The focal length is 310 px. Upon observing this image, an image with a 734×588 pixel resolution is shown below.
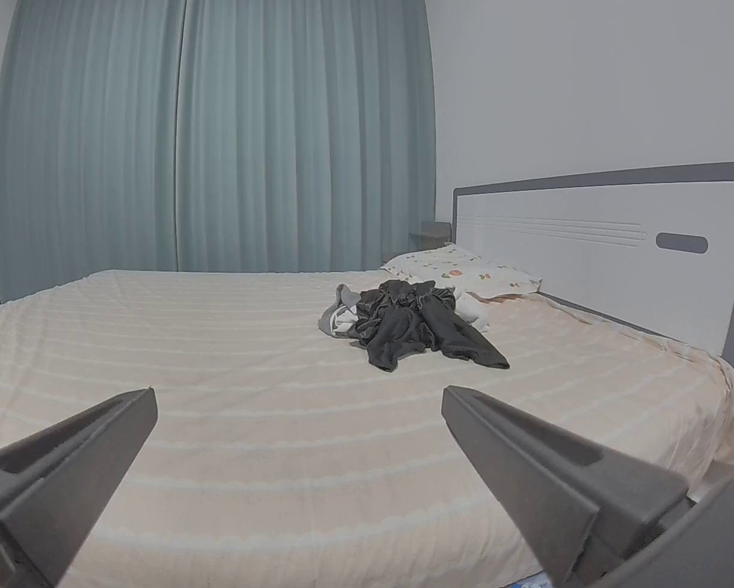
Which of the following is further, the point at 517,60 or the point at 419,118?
the point at 419,118

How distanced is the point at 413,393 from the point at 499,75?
1469 millimetres

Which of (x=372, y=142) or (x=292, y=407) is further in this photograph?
(x=372, y=142)

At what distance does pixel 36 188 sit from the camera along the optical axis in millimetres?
1321

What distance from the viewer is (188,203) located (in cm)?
166.6

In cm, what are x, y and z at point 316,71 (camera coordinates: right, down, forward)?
(-26.8, -140.7, 165.1)

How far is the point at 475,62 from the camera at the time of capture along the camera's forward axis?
1378mm

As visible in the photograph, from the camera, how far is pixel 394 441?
0.456m

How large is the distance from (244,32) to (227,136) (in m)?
0.744

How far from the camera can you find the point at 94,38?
1143mm

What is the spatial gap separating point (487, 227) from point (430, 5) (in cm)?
166.2

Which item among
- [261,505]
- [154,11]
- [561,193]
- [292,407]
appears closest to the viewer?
[261,505]

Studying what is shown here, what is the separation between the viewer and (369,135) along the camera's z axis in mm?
1858

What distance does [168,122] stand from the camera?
1488 mm

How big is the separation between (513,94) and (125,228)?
7.636 feet

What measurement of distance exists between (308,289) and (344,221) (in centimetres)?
78.8

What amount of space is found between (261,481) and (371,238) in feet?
5.912

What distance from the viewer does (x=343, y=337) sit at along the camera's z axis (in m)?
0.816

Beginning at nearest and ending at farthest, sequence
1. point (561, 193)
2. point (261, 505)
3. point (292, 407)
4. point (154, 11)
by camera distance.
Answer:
1. point (261, 505)
2. point (292, 407)
3. point (561, 193)
4. point (154, 11)

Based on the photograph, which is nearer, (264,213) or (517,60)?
(517,60)

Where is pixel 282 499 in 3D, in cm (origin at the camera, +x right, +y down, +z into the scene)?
(-8.7, 24.5, 33.1)

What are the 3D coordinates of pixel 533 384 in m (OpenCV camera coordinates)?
(0.335, 0.185, 0.607)

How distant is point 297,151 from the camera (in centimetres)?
176.1
